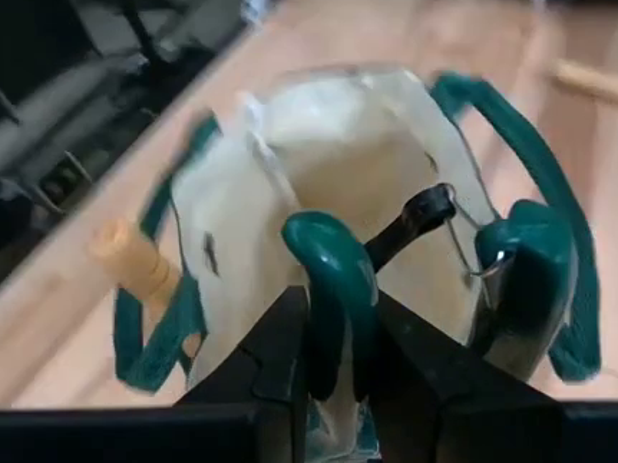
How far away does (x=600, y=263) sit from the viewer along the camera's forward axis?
311 millimetres

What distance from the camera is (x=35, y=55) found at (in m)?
2.188

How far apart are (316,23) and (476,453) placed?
57.4 cm

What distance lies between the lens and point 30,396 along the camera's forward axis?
1.048ft

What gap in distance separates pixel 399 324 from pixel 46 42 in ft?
8.754

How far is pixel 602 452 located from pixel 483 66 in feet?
1.563

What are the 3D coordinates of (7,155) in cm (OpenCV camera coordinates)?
(-132.8, -33.5, 199.5)

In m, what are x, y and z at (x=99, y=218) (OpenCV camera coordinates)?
(-0.190, -0.012, 0.416)

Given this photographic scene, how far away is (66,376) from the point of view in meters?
0.324

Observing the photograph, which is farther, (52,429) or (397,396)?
(397,396)

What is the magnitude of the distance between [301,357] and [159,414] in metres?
0.041

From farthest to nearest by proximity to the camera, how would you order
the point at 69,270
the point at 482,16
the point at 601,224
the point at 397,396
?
the point at 482,16
the point at 69,270
the point at 601,224
the point at 397,396

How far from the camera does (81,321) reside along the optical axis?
35.0cm

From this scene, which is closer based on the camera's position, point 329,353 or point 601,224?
point 329,353

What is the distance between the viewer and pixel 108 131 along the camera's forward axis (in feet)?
6.431

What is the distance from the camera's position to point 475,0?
1.732 feet

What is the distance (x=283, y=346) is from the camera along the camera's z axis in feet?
0.245

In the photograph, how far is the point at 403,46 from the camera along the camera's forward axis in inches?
19.54

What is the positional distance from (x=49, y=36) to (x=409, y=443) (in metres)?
2.694

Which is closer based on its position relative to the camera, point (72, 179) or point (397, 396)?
point (397, 396)

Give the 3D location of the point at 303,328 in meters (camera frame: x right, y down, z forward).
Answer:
(-0.001, 0.017, 0.083)

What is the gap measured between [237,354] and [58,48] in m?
2.699

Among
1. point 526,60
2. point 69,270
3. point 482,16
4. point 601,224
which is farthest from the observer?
point 482,16
